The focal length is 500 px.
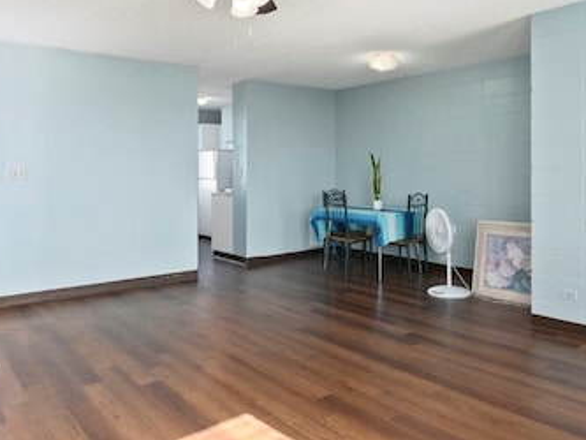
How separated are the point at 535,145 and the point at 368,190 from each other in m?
3.36

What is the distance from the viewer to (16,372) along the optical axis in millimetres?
3427

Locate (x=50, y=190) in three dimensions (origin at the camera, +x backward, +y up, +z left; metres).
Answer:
(-5.08, 0.31, 2.33)

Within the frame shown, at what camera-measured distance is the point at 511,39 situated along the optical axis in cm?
441

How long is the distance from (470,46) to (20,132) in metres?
4.43

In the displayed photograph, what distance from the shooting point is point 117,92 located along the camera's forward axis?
5.32m

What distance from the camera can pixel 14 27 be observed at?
424 centimetres

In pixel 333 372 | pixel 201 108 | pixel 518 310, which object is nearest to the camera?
pixel 333 372

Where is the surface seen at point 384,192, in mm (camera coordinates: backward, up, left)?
(-6870, 401, -1309)

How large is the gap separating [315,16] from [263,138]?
3.05 meters

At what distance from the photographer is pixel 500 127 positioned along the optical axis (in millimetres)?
5390

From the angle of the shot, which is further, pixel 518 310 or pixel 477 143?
pixel 477 143

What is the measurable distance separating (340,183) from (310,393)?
4.85 metres

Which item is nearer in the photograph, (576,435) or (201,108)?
(576,435)

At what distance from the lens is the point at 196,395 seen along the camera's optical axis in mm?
2992

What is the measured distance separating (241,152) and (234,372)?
393 centimetres

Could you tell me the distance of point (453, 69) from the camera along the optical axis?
19.1 ft

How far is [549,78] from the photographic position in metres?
3.66

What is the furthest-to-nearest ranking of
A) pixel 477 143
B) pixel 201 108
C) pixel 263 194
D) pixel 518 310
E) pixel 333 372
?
1. pixel 201 108
2. pixel 263 194
3. pixel 477 143
4. pixel 518 310
5. pixel 333 372

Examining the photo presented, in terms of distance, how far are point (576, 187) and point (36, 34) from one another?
469cm

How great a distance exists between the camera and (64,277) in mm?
5217

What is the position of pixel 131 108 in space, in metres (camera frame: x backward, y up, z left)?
(-5.43, 1.22, 1.71)

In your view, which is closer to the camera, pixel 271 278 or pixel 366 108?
pixel 271 278
